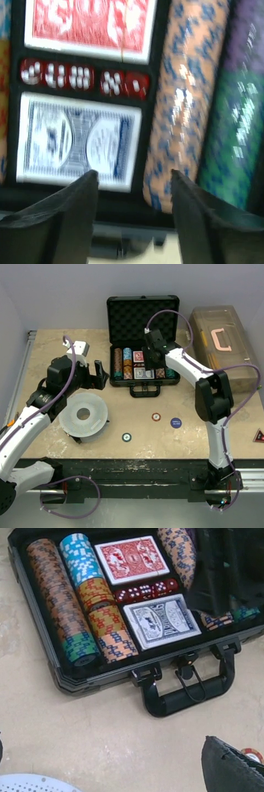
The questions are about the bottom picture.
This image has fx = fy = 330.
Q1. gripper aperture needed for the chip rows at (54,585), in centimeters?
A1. ~3.8 centimeters

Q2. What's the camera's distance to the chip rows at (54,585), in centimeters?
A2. ~39.1 centimeters

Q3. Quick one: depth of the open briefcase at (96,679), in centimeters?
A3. ~35.7 centimeters

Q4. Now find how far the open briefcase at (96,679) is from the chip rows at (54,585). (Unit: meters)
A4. ~0.128 meters

